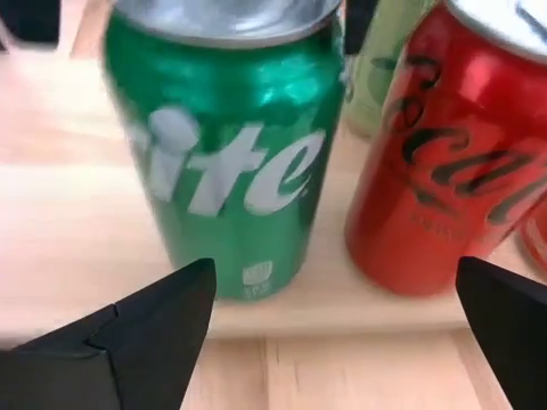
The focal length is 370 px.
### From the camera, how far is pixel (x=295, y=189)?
Estimated at 11.2 cm.

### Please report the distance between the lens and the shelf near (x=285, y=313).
It's about 16.7 cm away.

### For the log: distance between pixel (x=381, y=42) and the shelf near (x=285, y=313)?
Approximately 14.7 cm.

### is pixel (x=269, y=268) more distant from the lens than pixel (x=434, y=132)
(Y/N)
Y.

